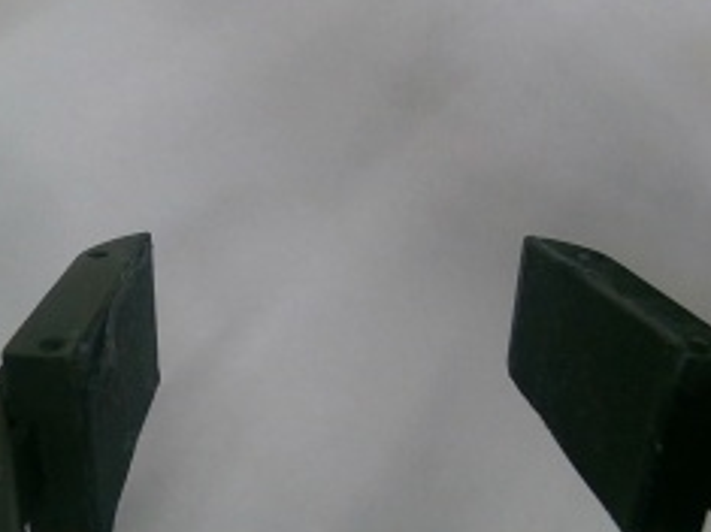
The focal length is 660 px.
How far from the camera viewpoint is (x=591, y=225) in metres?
0.258

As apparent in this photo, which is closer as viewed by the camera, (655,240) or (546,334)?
(546,334)

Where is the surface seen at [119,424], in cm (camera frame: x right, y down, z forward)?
(-3.0, 2.0, 8.0)

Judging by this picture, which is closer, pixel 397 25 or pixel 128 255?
pixel 128 255

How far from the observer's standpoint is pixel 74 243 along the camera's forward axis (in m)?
0.155

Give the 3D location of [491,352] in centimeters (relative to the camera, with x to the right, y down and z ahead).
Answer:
(4.0, 2.6, 20.4)

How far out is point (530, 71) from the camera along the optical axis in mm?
288

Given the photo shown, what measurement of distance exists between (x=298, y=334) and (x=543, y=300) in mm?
85

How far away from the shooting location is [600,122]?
0.294m

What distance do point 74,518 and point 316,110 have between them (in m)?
0.169

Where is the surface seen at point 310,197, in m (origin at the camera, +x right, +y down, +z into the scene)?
(-0.014, -0.021, 0.199)

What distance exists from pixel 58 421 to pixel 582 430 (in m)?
0.067

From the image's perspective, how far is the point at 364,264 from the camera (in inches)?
7.74

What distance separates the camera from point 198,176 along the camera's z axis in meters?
0.183

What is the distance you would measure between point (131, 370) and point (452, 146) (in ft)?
0.580

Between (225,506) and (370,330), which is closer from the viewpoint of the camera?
(225,506)

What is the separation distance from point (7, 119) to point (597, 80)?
9.84 inches

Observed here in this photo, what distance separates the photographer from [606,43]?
1.077ft

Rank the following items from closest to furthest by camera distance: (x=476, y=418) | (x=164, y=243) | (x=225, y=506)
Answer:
(x=225, y=506), (x=164, y=243), (x=476, y=418)

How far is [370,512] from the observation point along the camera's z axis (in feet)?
0.526

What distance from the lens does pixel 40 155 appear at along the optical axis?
16.2 centimetres

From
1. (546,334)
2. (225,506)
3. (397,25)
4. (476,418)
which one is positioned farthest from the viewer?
(397,25)

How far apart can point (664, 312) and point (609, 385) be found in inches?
0.44
